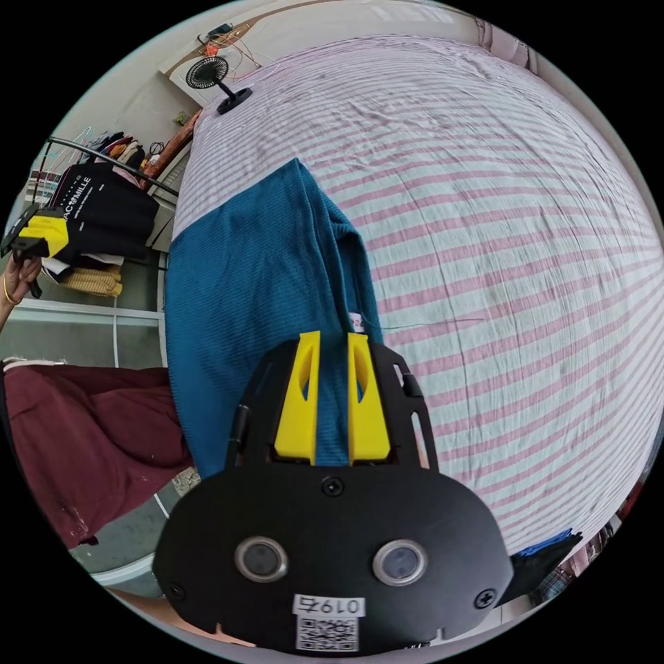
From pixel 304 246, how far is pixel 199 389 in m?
0.29

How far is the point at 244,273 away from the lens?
280 mm

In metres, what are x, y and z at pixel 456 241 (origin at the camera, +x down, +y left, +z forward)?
(-0.122, -0.152, 0.199)

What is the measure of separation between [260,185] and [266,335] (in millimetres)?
283

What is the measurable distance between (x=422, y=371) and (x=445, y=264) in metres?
0.13

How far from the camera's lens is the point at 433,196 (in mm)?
206

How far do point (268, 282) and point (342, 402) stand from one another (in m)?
0.19

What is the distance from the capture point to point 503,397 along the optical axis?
17.9 cm

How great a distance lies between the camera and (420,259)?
0.21 m

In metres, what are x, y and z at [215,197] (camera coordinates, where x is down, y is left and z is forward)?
(-0.350, 0.301, 0.351)

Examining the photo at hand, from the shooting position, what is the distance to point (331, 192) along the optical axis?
0.25 meters

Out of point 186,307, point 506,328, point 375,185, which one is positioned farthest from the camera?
point 186,307

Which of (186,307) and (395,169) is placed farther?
(186,307)

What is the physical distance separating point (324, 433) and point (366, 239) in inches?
10.12

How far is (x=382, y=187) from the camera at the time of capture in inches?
9.00

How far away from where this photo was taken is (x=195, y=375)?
0.28m

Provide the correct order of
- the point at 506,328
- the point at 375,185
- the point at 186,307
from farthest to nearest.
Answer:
the point at 186,307
the point at 375,185
the point at 506,328

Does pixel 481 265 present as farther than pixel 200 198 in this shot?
No

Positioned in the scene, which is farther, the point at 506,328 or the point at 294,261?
the point at 294,261

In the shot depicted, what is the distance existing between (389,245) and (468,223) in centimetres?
11.7

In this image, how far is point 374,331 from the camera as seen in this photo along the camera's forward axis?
22.0 cm

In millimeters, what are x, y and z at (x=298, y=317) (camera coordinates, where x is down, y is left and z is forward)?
(-26, 48, 245)

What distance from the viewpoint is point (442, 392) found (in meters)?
0.20
